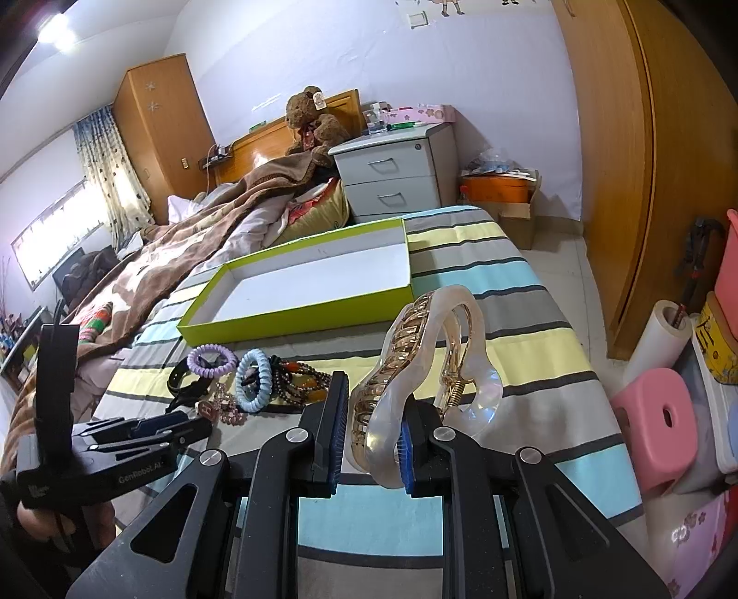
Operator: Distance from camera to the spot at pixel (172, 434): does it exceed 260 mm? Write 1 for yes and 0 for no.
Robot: 0
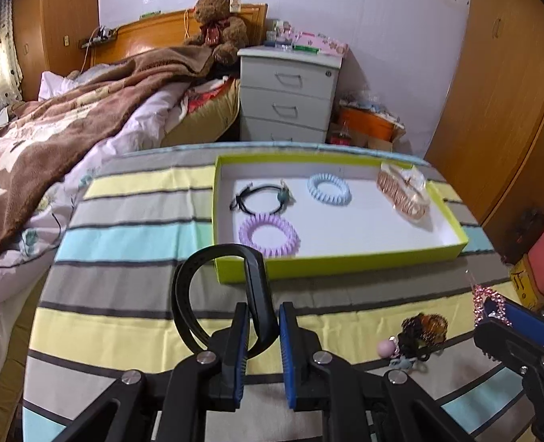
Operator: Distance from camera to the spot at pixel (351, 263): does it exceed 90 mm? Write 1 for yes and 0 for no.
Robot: 1
